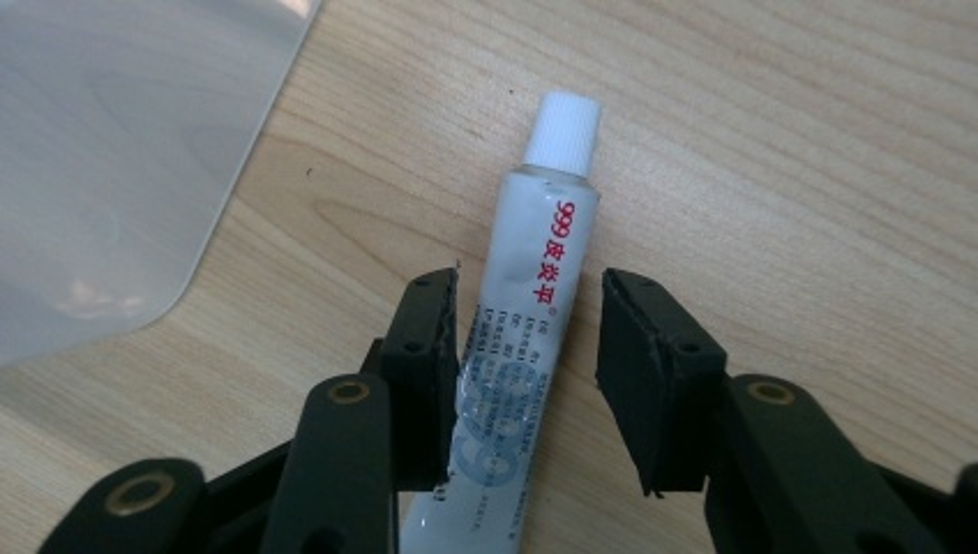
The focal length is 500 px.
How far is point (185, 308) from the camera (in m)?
0.132
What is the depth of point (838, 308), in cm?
12.0
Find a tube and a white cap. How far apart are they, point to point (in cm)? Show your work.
Tube: at (467, 515), depth ≈ 11.2 cm
White cap: at (568, 116), depth ≈ 11.0 cm
Difference in the image plane ≈ 9.1 cm
Depth difference = 11.2 - 11.0 = 0.2 cm
Distance = √(difference in the image plane² + depth difference²) = √(9.1² + 0.2²) = 9.1 cm
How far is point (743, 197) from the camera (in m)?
0.120
